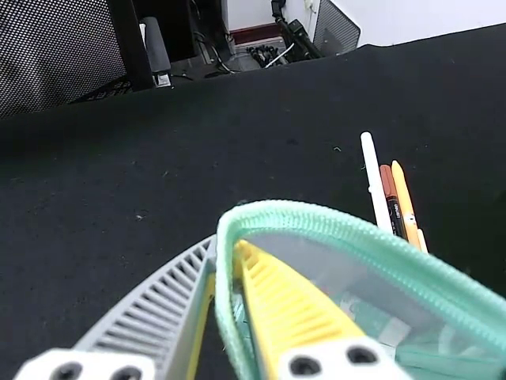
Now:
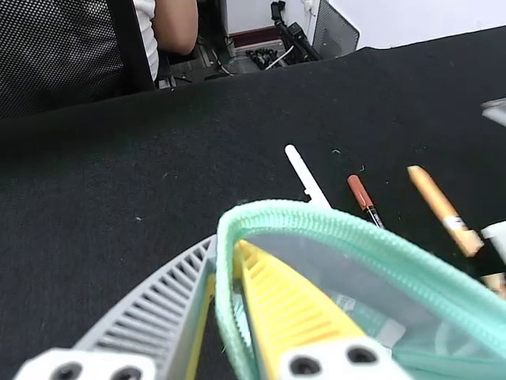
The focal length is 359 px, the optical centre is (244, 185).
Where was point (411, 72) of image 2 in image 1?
[413, 70]
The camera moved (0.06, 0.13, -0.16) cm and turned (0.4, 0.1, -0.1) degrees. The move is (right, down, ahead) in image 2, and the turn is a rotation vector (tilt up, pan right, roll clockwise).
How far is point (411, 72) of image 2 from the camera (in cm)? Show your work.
Same point in image 1: (413, 70)
Lens distortion: small
Corrected for the turn = (413, 70) rotated by (-0.4, -0.1, 0.1) degrees = (412, 73)
Disparity in x = 412 - 411 = 1 px, too small to triangulate
Estimated depth ≈ 39.7 cm
